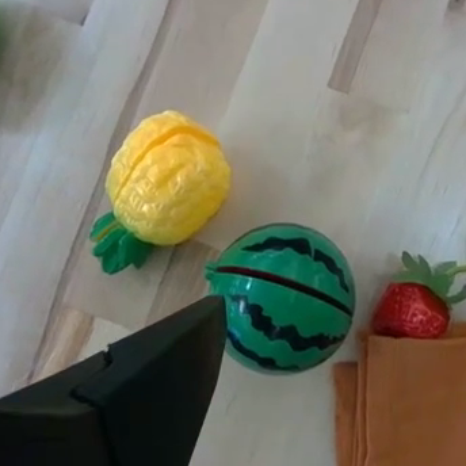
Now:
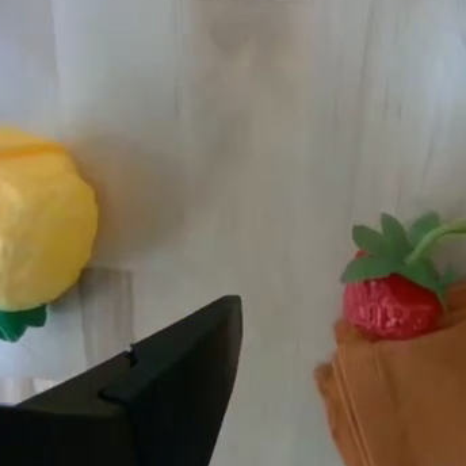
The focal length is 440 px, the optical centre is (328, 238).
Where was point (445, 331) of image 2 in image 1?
[448, 342]
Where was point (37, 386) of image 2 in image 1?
[93, 328]
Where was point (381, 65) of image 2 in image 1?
[439, 163]
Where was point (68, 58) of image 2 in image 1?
[239, 98]
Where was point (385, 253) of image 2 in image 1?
[417, 274]
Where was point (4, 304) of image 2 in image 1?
[147, 230]
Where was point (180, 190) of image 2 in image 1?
[280, 202]
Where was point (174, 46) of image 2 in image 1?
[312, 113]
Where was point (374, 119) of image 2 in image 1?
[426, 194]
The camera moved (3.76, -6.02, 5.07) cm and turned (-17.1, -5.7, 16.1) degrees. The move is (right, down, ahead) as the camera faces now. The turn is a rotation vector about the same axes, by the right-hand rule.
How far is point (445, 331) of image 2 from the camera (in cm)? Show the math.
In image 1: (448, 342)
Lens distortion: small
Corrected for the turn = (448, 342) rotated by (17.1, 5.7, -16.1) degrees = (501, 167)
Disparity in y = 167 - 331 = -164 px
Pixels from centre = 167 - 238 = -71 px
Depth = (focal length * move down - pixels from centre * move ahead) / disparity = (440 * (-6.02) - (-71) * 5.07) / (-164) = (-2648.8 - (-359.97)) / (-164) = -2288.83 / (-164) = 14.0 cm
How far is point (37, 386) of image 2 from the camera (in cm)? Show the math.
In image 1: (93, 328)
Lens distortion: too large to triangulate
Depth ≈ 18.8 cm
